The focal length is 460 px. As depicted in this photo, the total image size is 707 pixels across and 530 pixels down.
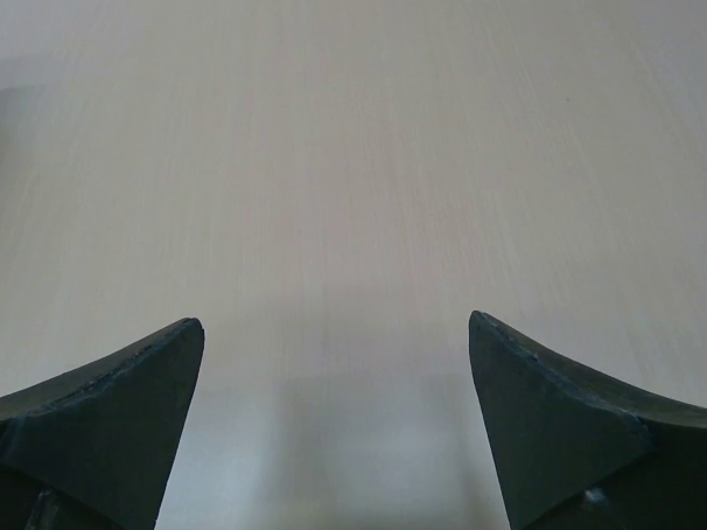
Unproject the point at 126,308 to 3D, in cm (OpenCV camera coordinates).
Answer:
(-11.0, 2.1, 22.2)

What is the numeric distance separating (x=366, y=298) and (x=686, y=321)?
134 mm

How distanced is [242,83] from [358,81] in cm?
7.6

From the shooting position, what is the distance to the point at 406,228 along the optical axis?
227mm

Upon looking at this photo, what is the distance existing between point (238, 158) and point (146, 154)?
0.059 meters

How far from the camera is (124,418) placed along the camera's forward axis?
0.319 feet

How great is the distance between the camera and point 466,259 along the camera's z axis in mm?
215

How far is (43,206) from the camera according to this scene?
0.855ft

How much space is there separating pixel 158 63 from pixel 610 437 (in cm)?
34.2

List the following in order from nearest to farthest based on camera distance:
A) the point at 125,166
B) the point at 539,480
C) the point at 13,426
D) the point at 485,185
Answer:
the point at 13,426 → the point at 539,480 → the point at 485,185 → the point at 125,166

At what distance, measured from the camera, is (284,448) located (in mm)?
183

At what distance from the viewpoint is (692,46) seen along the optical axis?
26.6cm

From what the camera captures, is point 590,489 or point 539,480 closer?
point 590,489

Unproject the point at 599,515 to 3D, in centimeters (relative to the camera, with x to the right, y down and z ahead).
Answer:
(3.9, 4.0, 7.3)

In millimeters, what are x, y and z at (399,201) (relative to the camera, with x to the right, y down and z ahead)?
(23, -32, 235)

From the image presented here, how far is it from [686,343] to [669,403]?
0.134 m

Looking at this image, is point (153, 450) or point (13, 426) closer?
point (13, 426)

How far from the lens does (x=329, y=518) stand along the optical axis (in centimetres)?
16.9

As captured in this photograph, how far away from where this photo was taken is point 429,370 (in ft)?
0.629

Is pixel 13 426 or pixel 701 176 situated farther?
pixel 701 176

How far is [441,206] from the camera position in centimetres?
23.1

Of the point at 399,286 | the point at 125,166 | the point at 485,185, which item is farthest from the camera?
the point at 125,166

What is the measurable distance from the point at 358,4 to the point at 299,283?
220mm
